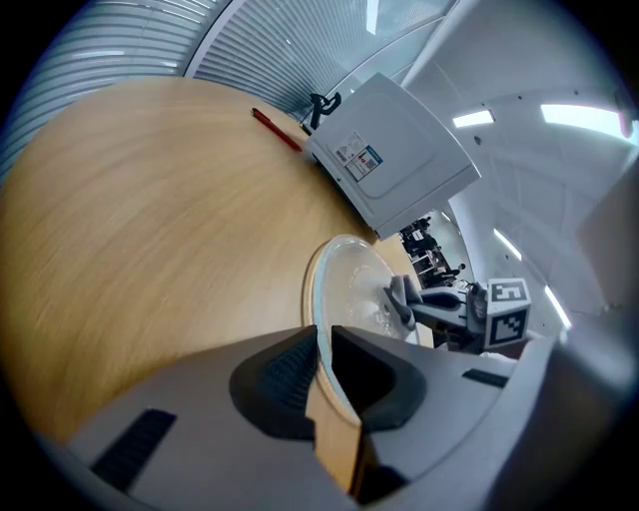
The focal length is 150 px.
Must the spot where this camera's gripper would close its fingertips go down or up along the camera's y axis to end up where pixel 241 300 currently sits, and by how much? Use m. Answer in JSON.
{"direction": "up", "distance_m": 0.024}

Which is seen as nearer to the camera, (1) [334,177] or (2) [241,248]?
(2) [241,248]

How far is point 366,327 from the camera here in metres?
0.152

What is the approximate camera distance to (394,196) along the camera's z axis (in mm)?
263

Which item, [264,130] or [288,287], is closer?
[288,287]

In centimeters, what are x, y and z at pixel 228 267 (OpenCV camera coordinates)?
(-6.2, 0.9, 9.2)

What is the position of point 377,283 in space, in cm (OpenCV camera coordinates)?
(8.4, 4.3, 21.2)

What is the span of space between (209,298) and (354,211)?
333mm

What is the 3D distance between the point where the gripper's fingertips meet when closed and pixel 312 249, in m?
0.082

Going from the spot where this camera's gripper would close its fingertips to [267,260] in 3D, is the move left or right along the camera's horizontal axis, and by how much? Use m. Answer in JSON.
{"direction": "left", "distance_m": 0.051}

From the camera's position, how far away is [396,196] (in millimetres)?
261

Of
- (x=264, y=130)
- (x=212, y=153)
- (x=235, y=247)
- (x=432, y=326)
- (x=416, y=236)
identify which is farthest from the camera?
(x=416, y=236)

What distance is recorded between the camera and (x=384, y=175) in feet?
0.848

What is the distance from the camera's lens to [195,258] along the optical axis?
0.078 metres

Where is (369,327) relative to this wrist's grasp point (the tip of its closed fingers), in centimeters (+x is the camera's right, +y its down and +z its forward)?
(4.7, 2.8, 4.4)

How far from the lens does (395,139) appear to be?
225mm

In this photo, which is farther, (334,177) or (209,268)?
(334,177)

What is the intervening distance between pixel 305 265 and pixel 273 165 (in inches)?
6.40

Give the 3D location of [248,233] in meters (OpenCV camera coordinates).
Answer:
(-0.059, -0.018, 0.116)

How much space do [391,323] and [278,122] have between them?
543mm

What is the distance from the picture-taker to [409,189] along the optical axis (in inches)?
9.64

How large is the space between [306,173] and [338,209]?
93mm

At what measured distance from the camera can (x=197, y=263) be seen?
78 mm

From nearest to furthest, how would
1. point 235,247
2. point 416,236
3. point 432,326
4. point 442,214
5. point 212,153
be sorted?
point 235,247 → point 212,153 → point 432,326 → point 416,236 → point 442,214

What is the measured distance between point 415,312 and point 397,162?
0.269 meters

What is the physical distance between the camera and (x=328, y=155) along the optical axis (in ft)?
0.972

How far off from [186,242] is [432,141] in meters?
0.368
